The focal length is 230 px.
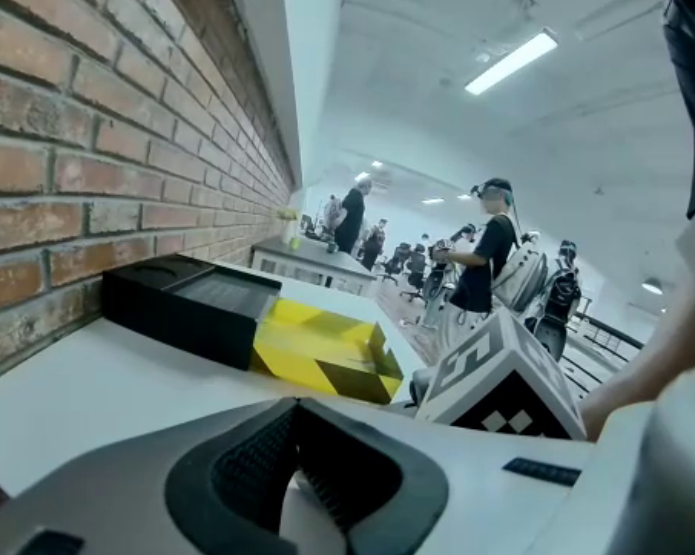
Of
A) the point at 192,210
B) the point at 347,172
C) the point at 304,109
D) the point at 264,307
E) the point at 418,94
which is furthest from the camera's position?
the point at 347,172

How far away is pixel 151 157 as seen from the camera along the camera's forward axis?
11.03 inches

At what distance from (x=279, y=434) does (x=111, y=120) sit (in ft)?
1.320

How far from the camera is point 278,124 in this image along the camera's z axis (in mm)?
1079

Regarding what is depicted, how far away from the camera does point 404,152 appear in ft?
10.134

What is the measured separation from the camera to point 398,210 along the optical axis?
187.62 inches

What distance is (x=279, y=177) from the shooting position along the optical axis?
1711 millimetres

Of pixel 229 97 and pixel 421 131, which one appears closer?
pixel 229 97

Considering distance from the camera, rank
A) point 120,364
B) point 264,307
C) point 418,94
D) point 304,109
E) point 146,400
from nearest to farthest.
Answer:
point 146,400
point 120,364
point 264,307
point 304,109
point 418,94

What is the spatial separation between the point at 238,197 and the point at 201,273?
0.603 metres

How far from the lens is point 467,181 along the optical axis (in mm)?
3324

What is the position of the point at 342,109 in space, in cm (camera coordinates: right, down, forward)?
(3.2, -226.4, 279.9)

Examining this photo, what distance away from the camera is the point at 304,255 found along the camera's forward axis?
150.7 cm

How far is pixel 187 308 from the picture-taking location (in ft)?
0.807

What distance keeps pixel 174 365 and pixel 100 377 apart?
0.091m

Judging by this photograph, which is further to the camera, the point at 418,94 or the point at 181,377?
the point at 418,94

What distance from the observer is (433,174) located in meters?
3.235

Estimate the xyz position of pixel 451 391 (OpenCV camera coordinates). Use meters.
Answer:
(0.054, 0.056, 0.108)

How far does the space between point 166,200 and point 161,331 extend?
28.6 cm

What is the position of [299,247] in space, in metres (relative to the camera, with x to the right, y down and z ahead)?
(-0.365, -0.237, 1.775)

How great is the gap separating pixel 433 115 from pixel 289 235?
286.2 cm

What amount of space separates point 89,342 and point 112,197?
21.4cm
